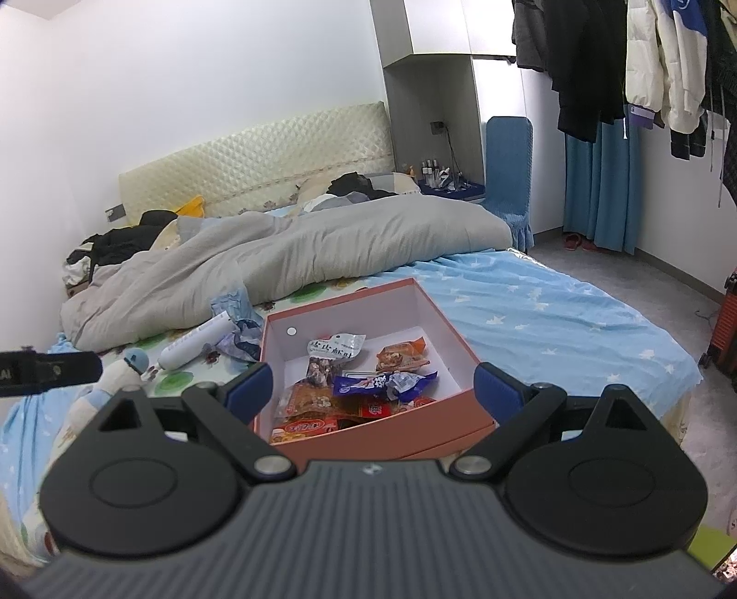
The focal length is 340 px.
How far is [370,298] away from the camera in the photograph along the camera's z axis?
0.689 meters

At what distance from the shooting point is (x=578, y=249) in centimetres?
212.7

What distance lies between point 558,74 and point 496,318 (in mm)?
979

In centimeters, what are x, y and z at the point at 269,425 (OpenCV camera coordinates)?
(-15.3, 20.4, 45.0)

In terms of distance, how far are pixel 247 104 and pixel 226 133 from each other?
226 millimetres

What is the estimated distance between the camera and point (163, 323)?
0.846 meters

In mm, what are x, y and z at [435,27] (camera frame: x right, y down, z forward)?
(331, -1398, 1455)

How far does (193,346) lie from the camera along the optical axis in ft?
2.364

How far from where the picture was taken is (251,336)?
741mm

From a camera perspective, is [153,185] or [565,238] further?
[565,238]

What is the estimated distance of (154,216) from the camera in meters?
1.581

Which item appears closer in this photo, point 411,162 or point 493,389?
point 493,389

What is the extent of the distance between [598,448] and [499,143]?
196.7cm

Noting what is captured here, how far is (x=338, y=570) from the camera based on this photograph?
0.109 feet

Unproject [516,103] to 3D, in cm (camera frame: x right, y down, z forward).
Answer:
(87.0, -111.7, 177.2)

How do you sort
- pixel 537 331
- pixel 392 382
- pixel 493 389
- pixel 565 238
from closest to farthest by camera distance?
pixel 493 389 → pixel 392 382 → pixel 537 331 → pixel 565 238

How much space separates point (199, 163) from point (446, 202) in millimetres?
1572

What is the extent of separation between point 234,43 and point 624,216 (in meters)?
2.765

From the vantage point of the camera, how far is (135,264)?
112.1cm

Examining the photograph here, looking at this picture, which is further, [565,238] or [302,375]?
[565,238]

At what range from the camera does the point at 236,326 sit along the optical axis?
0.764 meters

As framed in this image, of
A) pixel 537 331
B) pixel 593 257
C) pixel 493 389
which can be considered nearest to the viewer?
pixel 493 389

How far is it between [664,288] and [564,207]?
976mm
